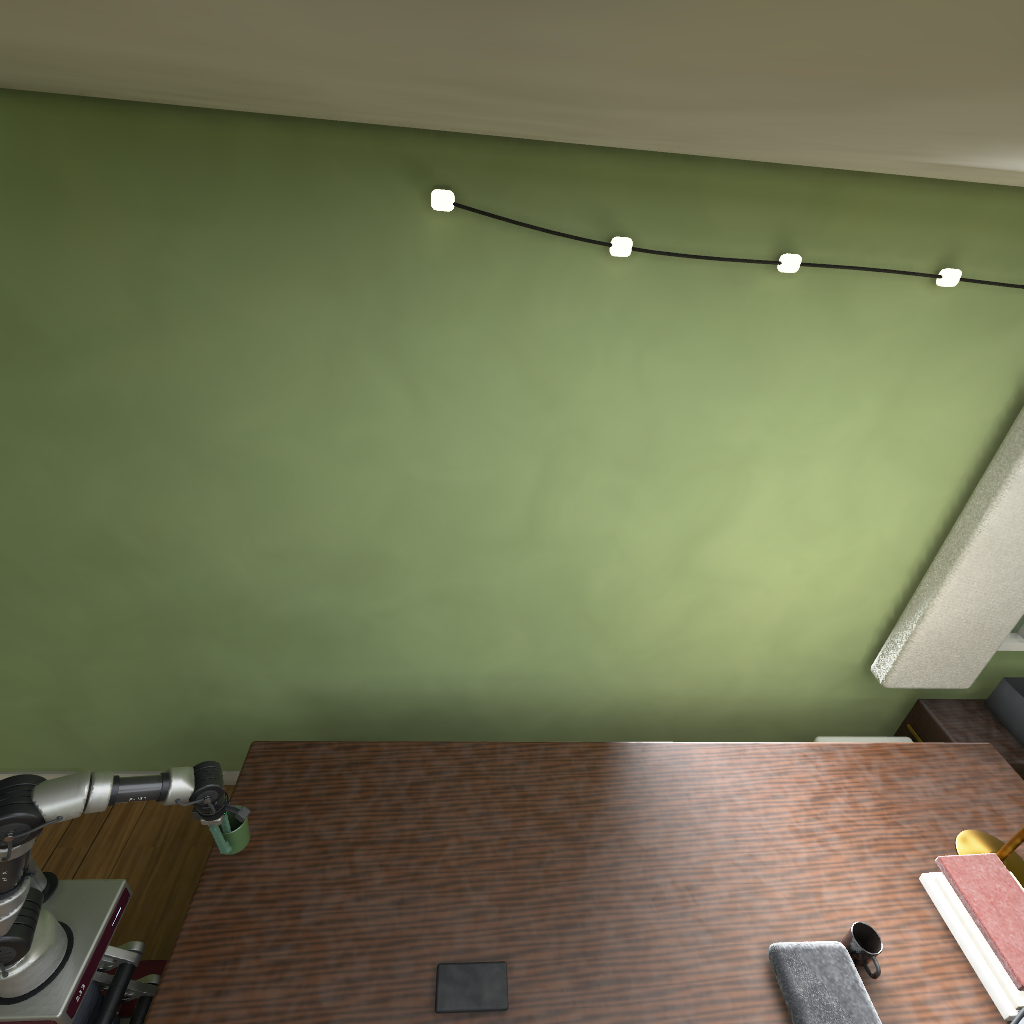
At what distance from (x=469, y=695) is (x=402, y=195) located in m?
1.93

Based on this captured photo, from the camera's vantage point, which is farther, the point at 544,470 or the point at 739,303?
the point at 544,470

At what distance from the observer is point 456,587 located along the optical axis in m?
2.17

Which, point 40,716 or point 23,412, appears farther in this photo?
point 40,716

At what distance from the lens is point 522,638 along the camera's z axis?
2331mm

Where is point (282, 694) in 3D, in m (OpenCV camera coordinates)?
(-0.986, 0.784, 2.429)

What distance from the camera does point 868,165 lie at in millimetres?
1185

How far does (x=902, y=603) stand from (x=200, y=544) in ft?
9.04

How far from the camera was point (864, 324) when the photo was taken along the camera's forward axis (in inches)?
67.57

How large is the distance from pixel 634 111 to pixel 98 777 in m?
1.50

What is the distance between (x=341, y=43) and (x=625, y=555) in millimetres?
1917

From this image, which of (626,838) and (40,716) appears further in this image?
(40,716)

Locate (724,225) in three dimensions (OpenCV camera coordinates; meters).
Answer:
(0.583, -0.785, 1.550)

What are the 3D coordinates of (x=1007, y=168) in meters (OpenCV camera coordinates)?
(0.782, -0.542, 0.893)

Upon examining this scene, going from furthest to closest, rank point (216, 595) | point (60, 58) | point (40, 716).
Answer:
point (40, 716) → point (216, 595) → point (60, 58)

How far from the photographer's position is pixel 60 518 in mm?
1919

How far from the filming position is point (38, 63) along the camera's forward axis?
0.65 meters

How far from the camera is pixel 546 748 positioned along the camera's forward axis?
2.02m

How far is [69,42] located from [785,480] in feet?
6.72

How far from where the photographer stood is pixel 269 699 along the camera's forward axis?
2.44 metres

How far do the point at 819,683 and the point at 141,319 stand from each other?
9.694 feet

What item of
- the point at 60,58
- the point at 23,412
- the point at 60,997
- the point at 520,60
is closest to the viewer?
the point at 520,60

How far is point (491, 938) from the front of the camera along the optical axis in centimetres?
151.4
